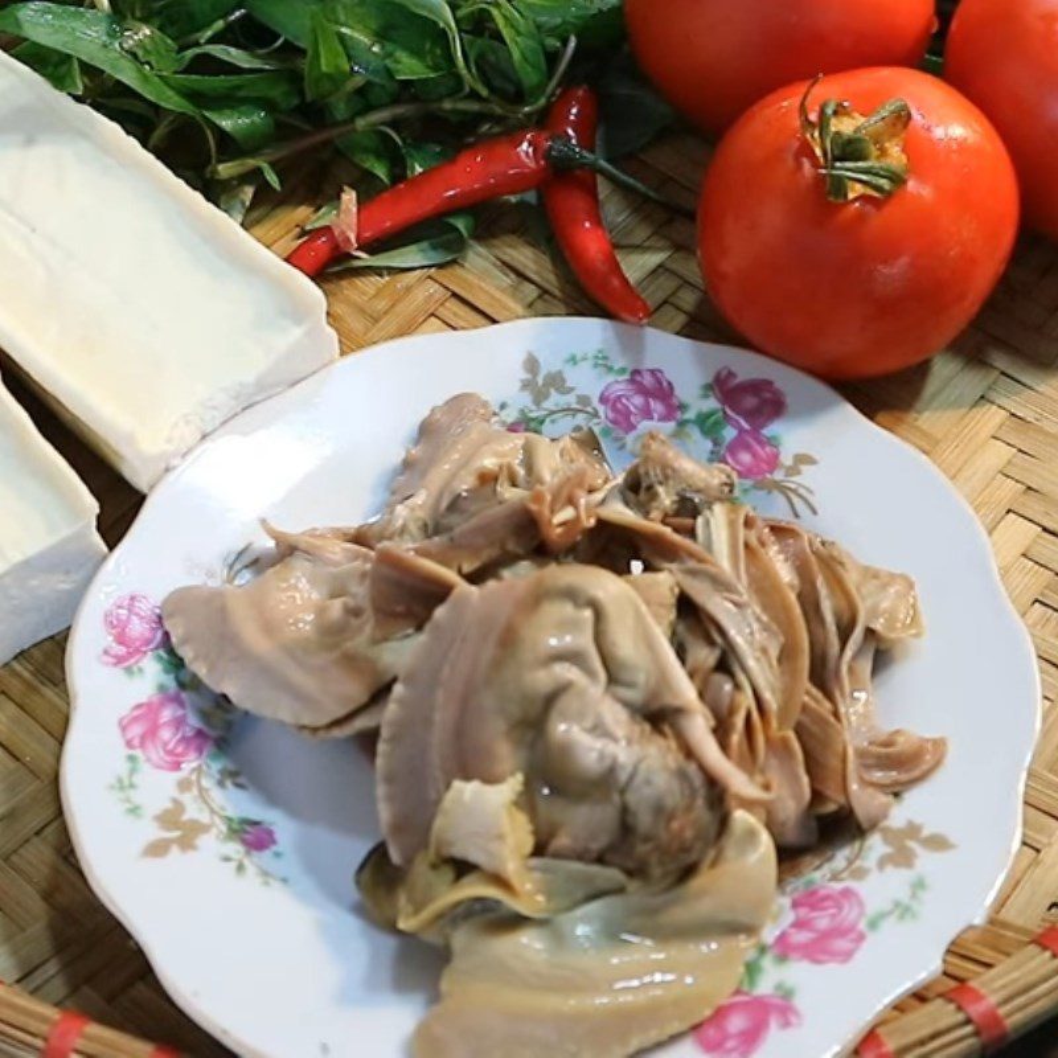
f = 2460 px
Estimate depth: the tomato stem at x=857, y=147. Measure in centimeters. Format: JSON

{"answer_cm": 47.3}

Along the viewing direction, how far away is the red tomato at x=860, y=242, in centimeters? Format: JSON

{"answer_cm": 47.8}

How far from the camera would you say the point at x=447, y=144 is, in centimeters? Format: JSON

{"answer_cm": 55.4}

Calculate the distance from the red chili pepper at x=438, y=193 to the chili pepper stem at x=607, y=169. Measure in centimeters. Format: JSON

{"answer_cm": 3.8}

What's the depth to the chili pepper stem at x=607, y=169, in centimeters? Format: JSON

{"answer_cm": 53.9}

